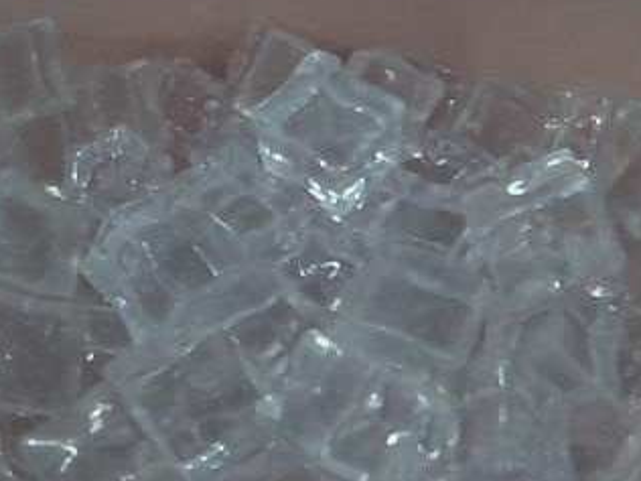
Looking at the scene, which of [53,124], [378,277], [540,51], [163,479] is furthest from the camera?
[540,51]

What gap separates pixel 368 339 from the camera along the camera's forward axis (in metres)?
0.183

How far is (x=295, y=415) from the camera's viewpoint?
0.173 metres

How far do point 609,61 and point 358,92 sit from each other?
0.063m

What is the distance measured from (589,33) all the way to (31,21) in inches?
5.32

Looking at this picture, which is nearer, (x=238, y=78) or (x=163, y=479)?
(x=163, y=479)

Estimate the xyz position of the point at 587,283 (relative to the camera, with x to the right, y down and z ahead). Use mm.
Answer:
(56, 9, 197)

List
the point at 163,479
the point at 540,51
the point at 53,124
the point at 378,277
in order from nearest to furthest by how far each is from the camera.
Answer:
the point at 163,479, the point at 378,277, the point at 53,124, the point at 540,51

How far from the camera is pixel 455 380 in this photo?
18.1 centimetres

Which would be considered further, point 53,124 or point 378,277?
point 53,124

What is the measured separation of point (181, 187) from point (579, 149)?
9.5 cm

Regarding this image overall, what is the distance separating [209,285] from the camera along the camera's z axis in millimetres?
189

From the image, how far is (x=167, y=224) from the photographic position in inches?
7.78

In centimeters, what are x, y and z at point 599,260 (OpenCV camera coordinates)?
(6.0, 0.4, 20.1)

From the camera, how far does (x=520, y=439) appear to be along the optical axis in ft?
0.565

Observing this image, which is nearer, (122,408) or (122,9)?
(122,408)

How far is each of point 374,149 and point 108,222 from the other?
6.3cm

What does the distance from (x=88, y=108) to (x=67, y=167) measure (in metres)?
0.018

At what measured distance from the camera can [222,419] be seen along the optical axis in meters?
0.174

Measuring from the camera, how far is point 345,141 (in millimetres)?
222

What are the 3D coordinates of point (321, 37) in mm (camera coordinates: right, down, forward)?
(0, -55, 257)

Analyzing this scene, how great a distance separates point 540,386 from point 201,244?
0.243ft

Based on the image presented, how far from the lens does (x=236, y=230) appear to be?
0.201 metres
